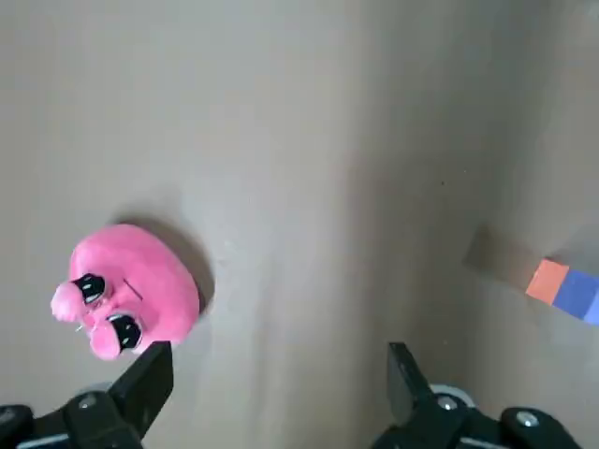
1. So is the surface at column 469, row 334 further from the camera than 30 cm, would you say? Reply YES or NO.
YES.
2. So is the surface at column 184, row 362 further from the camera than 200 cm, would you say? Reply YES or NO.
NO.
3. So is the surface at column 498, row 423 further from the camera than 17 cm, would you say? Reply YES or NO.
NO.
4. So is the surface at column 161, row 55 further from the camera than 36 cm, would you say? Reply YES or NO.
YES.
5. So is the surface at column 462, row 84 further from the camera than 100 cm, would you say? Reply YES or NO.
NO.
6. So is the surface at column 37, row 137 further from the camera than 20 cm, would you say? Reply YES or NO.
YES.
